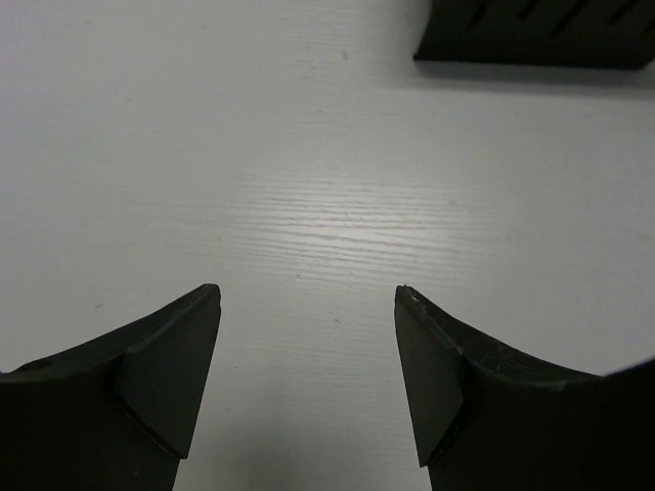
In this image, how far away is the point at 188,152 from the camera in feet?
1.003

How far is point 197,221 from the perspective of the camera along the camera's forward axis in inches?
11.66

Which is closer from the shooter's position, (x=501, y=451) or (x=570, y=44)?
(x=501, y=451)

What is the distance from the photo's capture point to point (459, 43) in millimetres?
301

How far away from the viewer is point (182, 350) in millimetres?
112

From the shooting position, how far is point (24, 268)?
29.0 centimetres

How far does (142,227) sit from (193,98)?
10.9 centimetres

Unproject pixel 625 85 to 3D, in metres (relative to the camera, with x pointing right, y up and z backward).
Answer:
(0.247, 0.132, -0.321)

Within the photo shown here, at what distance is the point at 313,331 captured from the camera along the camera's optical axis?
28.3cm

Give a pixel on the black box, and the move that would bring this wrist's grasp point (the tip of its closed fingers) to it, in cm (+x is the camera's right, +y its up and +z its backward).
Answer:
(532, 36), offset (16.0, 17.2, -14.0)

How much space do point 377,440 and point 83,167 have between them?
29.3cm

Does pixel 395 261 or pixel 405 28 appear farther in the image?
pixel 405 28

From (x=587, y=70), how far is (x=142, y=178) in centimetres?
36.4

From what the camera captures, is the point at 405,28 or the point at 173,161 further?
the point at 405,28

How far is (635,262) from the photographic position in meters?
0.295

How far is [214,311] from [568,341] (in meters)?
0.260

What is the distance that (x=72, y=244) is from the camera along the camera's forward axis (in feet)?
0.960

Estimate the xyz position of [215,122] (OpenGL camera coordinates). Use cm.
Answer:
(-8.1, 9.9, -31.0)
